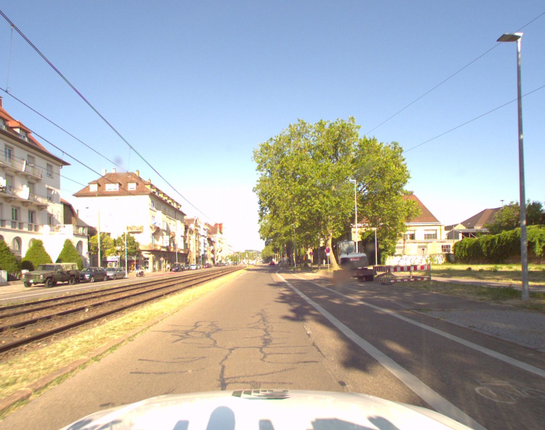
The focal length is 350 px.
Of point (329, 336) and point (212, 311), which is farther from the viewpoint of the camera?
point (212, 311)

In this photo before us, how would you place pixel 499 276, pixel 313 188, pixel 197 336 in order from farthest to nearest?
pixel 313 188, pixel 499 276, pixel 197 336

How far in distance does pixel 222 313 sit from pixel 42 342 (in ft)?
15.2

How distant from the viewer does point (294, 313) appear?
9.92 metres

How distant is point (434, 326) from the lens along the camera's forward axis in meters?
8.08

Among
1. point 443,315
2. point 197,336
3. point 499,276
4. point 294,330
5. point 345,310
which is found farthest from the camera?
point 499,276

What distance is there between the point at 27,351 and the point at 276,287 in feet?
50.0

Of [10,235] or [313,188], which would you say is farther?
[10,235]

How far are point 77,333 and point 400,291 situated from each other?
44.5ft

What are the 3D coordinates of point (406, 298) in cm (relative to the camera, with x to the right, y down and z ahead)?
(514, 320, 1326)

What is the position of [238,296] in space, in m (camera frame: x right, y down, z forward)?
(-1.48, 3.52, 14.70)

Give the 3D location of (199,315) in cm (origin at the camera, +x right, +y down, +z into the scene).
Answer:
(-208, 282, 947)

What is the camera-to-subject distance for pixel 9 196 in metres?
36.6

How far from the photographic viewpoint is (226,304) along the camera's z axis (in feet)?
39.6

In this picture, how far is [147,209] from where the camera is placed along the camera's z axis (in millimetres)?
67713

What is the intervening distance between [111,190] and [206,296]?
6115cm

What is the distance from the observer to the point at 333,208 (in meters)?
33.9

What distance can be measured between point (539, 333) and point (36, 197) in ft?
165

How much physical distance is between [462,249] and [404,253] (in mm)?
8121

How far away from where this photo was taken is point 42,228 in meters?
42.7

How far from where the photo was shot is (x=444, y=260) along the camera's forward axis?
55.5m

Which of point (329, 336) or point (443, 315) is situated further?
point (443, 315)

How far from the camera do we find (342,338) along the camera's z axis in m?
6.60
